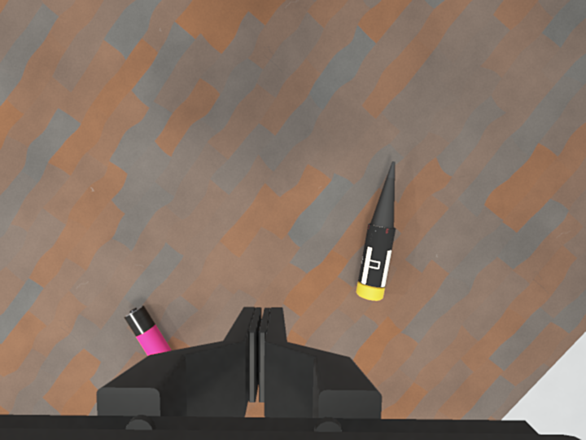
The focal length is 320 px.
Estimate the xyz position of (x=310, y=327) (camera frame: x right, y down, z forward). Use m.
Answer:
(0.013, 0.078, 0.233)

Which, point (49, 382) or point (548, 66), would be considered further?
point (49, 382)

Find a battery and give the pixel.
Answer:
(146, 331)

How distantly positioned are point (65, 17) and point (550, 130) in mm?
331

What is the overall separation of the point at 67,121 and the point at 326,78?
0.179 metres

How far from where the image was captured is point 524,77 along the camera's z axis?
0.697 feet

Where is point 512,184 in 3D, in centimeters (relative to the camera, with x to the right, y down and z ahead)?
(15.0, -2.4, 22.0)

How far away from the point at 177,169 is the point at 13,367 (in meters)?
0.195

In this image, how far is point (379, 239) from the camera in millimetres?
208

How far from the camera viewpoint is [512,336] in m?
0.232

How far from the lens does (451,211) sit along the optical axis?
22.3 centimetres

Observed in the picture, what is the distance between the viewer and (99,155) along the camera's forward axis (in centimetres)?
22.1

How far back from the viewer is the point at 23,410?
243 millimetres

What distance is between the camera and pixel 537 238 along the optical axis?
0.224 metres

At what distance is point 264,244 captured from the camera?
0.745ft

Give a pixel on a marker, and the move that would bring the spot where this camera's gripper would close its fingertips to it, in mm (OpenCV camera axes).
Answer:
(378, 244), offset (66, -27, 92)

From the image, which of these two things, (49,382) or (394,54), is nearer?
(394,54)

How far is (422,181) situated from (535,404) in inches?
50.35
